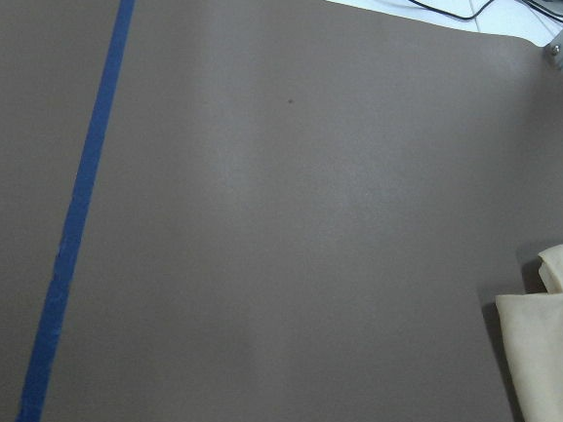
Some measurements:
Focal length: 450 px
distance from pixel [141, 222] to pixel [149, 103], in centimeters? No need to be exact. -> Just about 8 centimeters.
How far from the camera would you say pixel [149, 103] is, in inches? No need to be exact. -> About 11 inches from the camera.
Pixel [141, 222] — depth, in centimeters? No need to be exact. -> It's roughly 25 centimeters from the lens.
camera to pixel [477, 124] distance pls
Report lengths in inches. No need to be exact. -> Roughly 14 inches.
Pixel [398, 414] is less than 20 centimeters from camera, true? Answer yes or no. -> No.
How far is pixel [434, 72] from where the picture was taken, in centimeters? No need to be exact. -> 37 centimeters from the camera.
